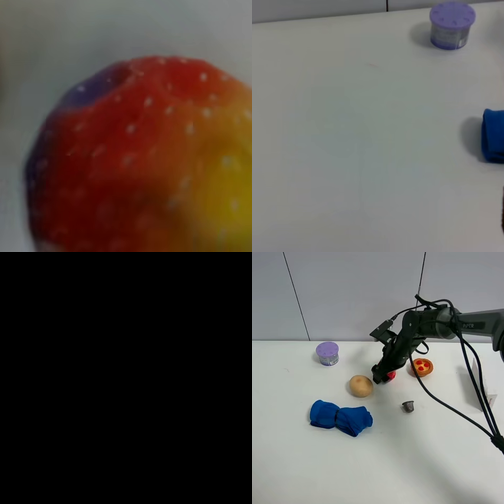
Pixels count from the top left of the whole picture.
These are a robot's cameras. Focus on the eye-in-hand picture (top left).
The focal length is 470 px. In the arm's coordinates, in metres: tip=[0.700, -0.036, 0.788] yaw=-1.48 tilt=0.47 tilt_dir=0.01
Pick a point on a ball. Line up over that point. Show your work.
Ball: at (167, 155)
Where the gripper would land: (155, 186)
Error right in the picture ≈ -0.001 m
Error up in the picture ≈ 0.011 m
Picture right, in the arm's axes = (cos(yaw), sin(yaw)) = (cos(-1.48), sin(-1.48)) = (0.091, -0.996)
Picture up, in the arm's axes = (-sin(yaw), cos(yaw)) = (0.996, 0.091)
Move = error right * picture right + error up * picture up = -0.001 * (0.091, -0.996) + 0.011 * (0.996, 0.091) = (0.011, 0.002) m
New position = tip + move = (0.700, -0.036) + (0.011, 0.002) = (0.711, -0.034) m
Distance to move = sqrt(0.011^2 + 0.002^2) = 0.011 m
Lined up already (within 0.02 m)? 0.011 < 0.02, so yes
